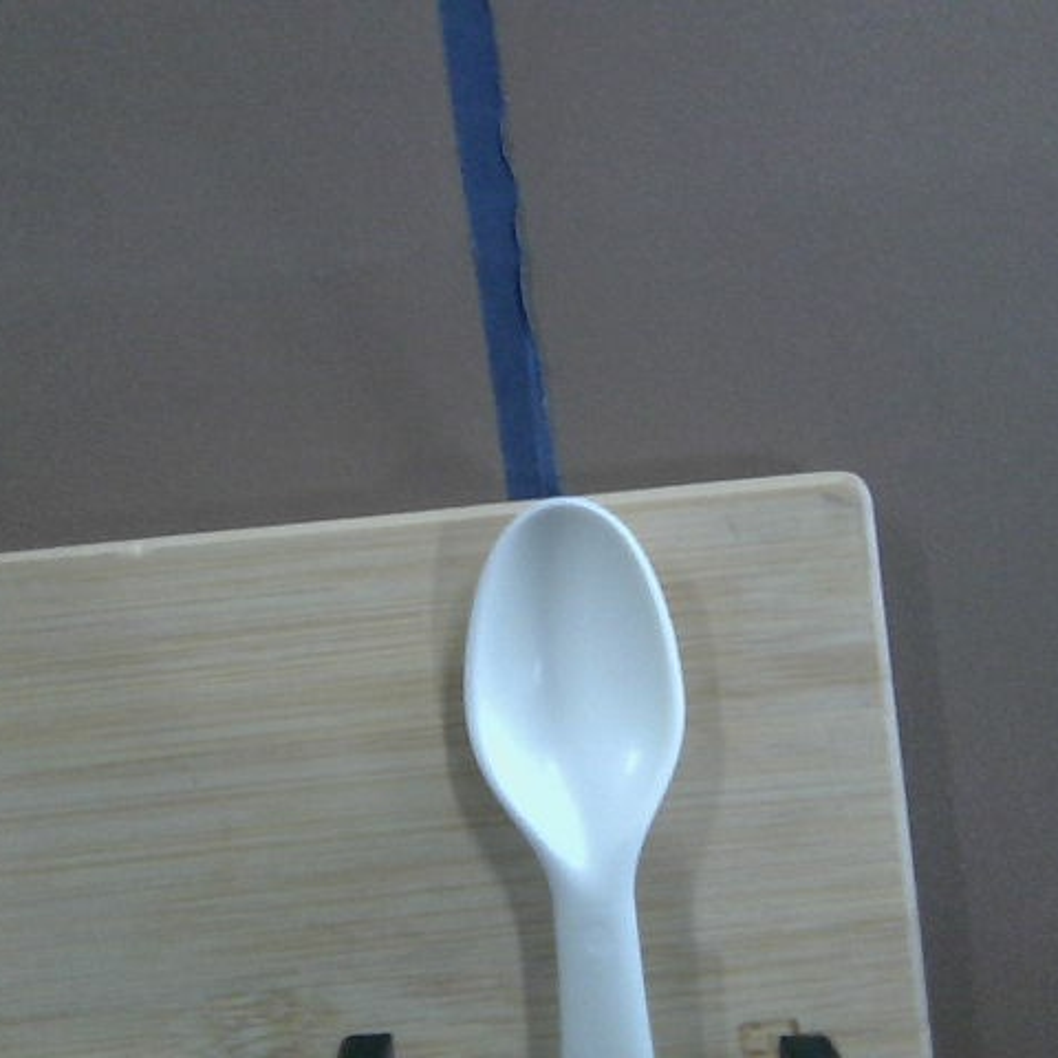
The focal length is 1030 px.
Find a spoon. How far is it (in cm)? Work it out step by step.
Pixel: (574, 693)
Endpoints: (486, 778), (668, 778)
Size in pixels = 668 - 486 = 182 px
True size: about 2.7 cm
Distance = focal length * true size / size in pixels = 1030 * 2.7 / 182 = 15.3 cm
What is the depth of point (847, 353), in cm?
18.3
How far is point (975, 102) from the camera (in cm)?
18.6
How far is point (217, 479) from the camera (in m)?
0.18
